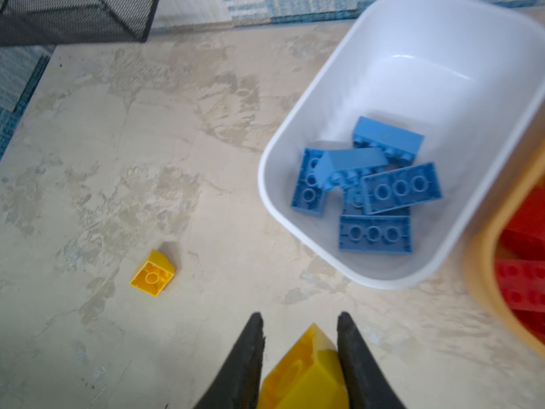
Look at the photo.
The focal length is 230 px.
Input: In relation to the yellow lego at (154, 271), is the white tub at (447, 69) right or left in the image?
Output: Right.
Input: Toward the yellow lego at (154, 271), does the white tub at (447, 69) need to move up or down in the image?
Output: Down.
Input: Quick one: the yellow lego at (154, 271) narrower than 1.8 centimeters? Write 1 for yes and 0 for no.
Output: 0
